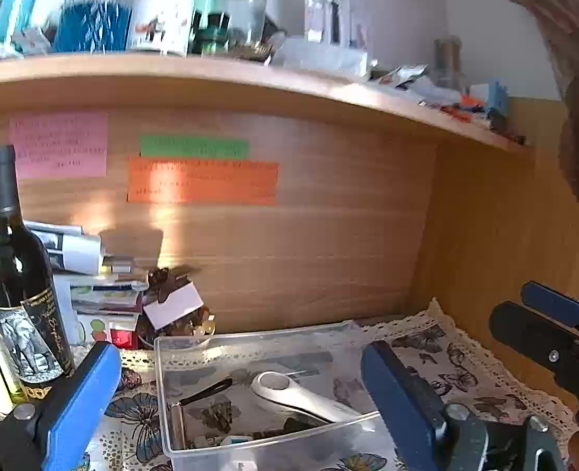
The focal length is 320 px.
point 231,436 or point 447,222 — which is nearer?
point 231,436

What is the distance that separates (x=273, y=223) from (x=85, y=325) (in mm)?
293

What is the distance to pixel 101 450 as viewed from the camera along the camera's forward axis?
0.725ft

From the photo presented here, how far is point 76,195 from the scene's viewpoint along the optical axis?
1.151 ft

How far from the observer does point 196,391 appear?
1.096 ft

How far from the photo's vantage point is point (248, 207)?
0.45 metres

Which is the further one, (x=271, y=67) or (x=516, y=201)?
(x=516, y=201)

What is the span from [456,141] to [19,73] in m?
0.48

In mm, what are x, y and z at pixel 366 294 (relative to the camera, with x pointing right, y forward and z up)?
(147, 587, -109)

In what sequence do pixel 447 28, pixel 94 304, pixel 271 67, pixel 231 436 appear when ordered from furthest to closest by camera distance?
pixel 447 28 > pixel 94 304 > pixel 231 436 > pixel 271 67

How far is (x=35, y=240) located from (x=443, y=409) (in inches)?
11.74

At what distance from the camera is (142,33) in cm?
18.6

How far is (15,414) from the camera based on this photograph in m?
0.05

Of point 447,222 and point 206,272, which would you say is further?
point 447,222

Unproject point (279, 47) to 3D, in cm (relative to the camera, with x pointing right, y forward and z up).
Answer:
(-0.2, 19.6, 13.0)

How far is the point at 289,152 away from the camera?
17.81 inches

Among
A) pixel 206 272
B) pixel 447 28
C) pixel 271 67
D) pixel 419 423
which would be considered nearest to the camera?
pixel 419 423

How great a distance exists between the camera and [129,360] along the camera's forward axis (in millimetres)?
327

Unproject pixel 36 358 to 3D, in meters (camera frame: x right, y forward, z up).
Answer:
(-0.223, 0.206, -0.108)

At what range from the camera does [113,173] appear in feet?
1.20

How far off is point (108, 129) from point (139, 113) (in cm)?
4.5

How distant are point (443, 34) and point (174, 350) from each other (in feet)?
2.40

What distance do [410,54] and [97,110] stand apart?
519 millimetres
